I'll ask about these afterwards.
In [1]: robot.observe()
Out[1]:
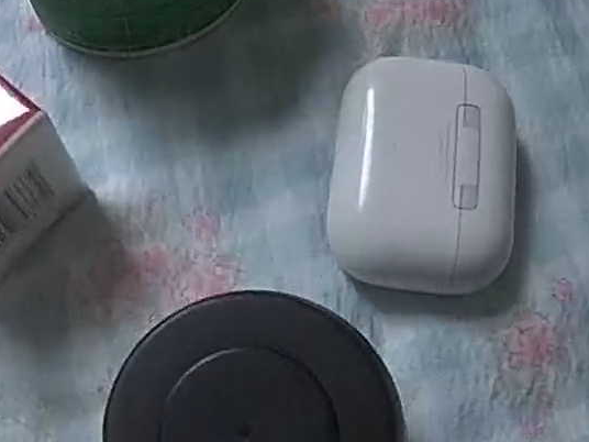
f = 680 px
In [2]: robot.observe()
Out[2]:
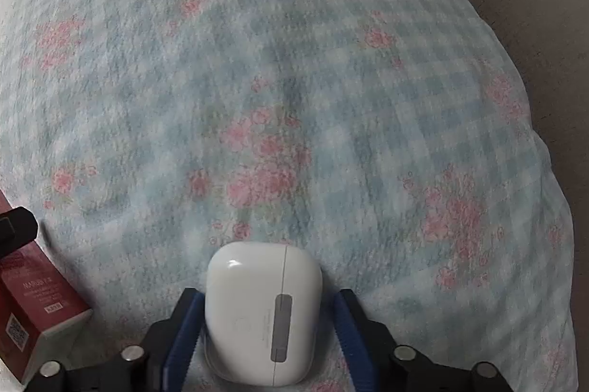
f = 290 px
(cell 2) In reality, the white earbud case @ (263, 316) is 4.2 cm wide.
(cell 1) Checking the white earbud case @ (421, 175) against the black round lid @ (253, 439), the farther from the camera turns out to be the white earbud case.
